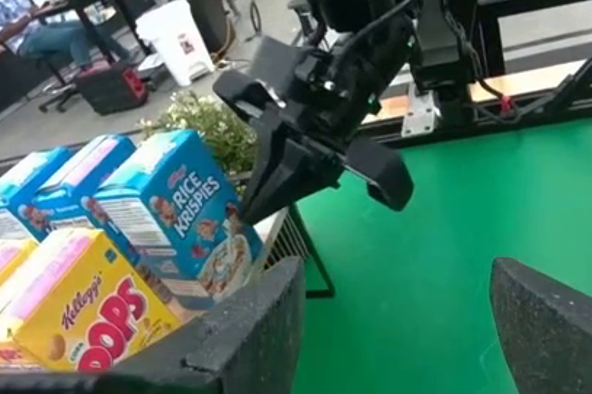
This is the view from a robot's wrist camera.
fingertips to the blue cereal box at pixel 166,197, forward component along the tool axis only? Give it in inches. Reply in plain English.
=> In the gripper's forward direction, the gap from the tips to the blue cereal box at pixel 166,197 measures 7.3 inches.
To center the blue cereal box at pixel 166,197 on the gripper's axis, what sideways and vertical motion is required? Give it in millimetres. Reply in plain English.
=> Aligning the claw with the blue cereal box at pixel 166,197 in the gripper frame takes 133 millimetres to the left and 49 millimetres down.
